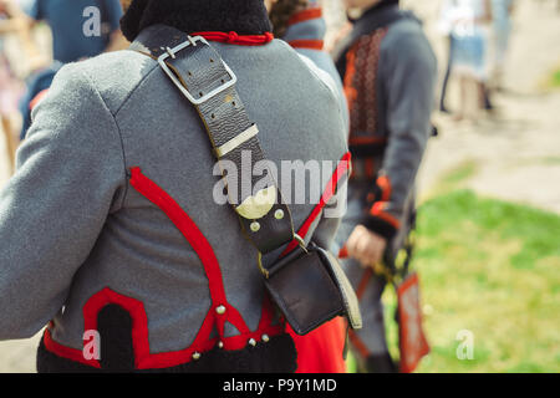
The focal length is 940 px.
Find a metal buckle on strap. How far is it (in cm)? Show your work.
Position in the image: (178, 82)
Edge pixels: (166, 50), (222, 91)
Apparent size = √((222 - 166)² + (91 - 50)²) = 69 px
Real size ≈ 8.5 cm
Distance = focal length · real size / apparent size = 940 · 8.5 / 69 = 115.8 cm
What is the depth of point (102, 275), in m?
1.197
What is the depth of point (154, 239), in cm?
118.1
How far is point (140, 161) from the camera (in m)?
1.132
